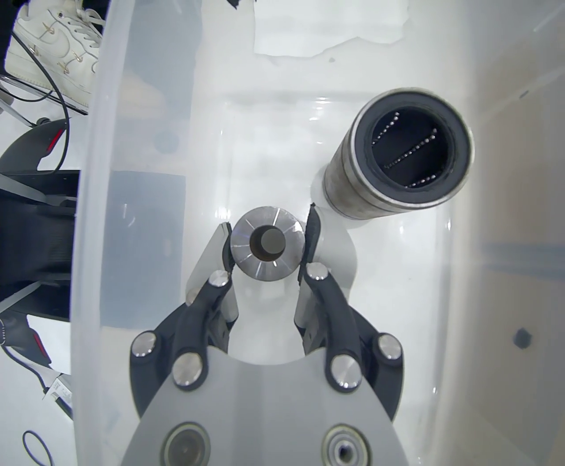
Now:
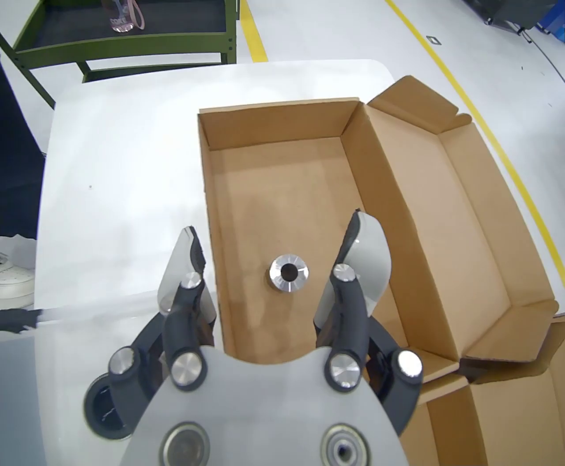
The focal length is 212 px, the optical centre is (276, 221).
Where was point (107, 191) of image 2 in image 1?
out of view
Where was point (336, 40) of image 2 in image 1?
out of view
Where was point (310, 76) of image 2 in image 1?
out of view
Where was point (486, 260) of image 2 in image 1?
out of view
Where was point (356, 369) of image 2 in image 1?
on the gripper
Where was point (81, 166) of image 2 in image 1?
out of view
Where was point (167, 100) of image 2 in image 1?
out of view
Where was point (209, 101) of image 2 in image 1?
out of view
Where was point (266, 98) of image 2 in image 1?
out of view
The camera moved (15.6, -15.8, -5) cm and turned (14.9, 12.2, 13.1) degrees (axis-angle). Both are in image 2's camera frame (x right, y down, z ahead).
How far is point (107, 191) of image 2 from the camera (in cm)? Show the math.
Same point in image 1: out of view, so can't triangulate
Estimated depth ≈ 27.3 cm
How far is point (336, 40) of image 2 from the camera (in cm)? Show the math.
Same point in image 1: out of view, so can't triangulate
Estimated depth ≈ 137.9 cm
